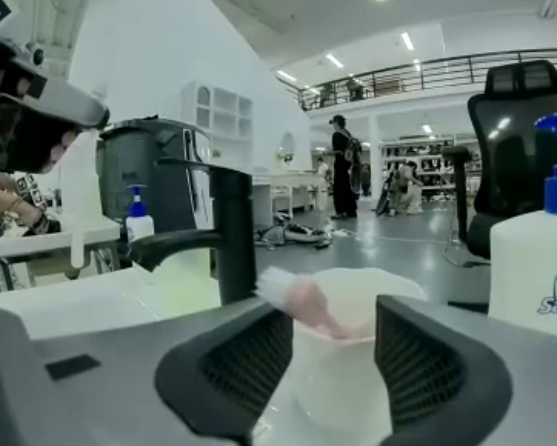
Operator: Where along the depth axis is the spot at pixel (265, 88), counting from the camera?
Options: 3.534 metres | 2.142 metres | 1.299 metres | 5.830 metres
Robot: 3.534 metres
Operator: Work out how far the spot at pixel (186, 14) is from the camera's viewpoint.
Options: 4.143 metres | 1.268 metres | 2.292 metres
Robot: 2.292 metres
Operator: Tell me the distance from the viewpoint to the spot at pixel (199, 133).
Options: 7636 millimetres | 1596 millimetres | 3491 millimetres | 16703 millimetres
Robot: 1596 millimetres
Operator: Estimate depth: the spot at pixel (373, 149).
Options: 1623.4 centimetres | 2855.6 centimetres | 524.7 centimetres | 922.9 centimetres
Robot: 524.7 centimetres
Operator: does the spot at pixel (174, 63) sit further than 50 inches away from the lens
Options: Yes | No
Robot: Yes
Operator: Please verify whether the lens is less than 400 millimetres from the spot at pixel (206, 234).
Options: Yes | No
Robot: Yes
